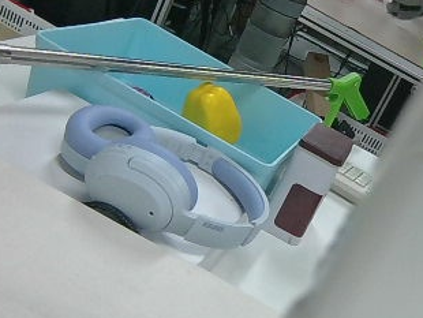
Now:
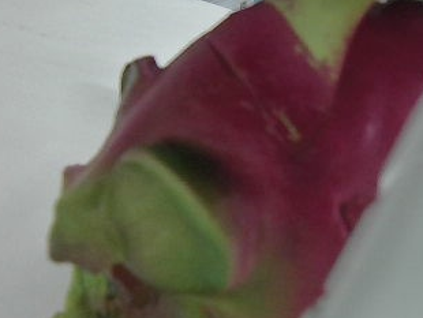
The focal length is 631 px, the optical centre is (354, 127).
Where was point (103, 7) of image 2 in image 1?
[148, 294]
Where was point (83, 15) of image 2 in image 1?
[135, 310]
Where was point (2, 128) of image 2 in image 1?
out of view
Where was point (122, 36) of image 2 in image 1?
out of view
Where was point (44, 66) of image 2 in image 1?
out of view
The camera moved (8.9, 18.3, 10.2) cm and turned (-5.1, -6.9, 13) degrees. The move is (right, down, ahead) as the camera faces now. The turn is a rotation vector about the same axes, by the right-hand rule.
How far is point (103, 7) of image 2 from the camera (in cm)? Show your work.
Same point in image 1: (148, 294)
Lens distortion: small
Corrected for the turn = (148, 294) rotated by (5.1, 6.9, -13) degrees = (266, 263)
Shift in y = 263 - 7 = 256 px
Pixels from centre = 263 - 127 = 136 px
Depth = (focal length * move down - pixels from centre * move ahead) / shift = (631 * 18.3 - 136 * 10.2) / 256 = (11547.3 - 1387.2) / 256 = 10160.1 / 256 = 39.7 cm
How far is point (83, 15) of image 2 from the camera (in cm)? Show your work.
Same point in image 1: (135, 310)
Lens distortion: small
Corrected for the turn = (135, 310) rotated by (5.1, 6.9, -13) degrees = (258, 280)
Shift in y = 280 - 15 = 265 px
Pixels from centre = 280 - 127 = 153 px
Depth = (focal length * move down - pixels from centre * move ahead) / shift = (631 * 18.3 - 153 * 10.2) / 265 = (11547.3 - 1560.6) / 265 = 9986.7 / 265 = 37.7 cm
